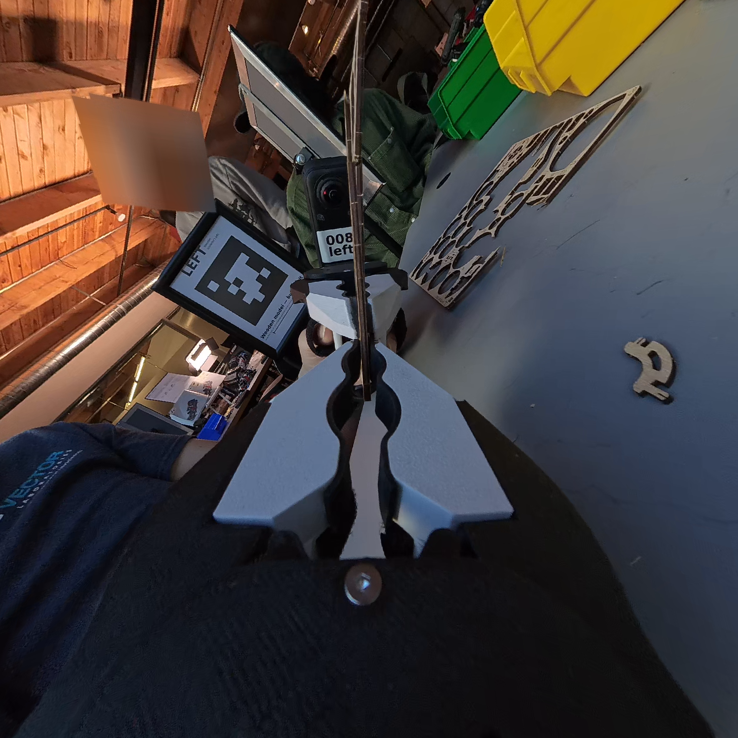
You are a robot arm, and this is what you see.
Query: Checking: how far is the green plastic bin seen at 467,100 from my camera right now? Roughly is fine.
Result: It's about 50 centimetres away.
Query: Checking: how far is the black-and-white square marker seen at 235,279 from my camera right now? Roughly is fine.
Result: It's about 73 centimetres away.
Query: Checking: how far is the yellow plastic bin seen at 567,44 from my camera right now? Roughly is fine.
Result: It's about 24 centimetres away.
Query: Checking: how far is the surface at 663,418 from my camera right now? Roughly is fine.
Result: It's about 10 centimetres away.
Query: Checking: how far is the surface at 167,377 from my camera right now? Roughly is fine.
Result: It's about 251 centimetres away.
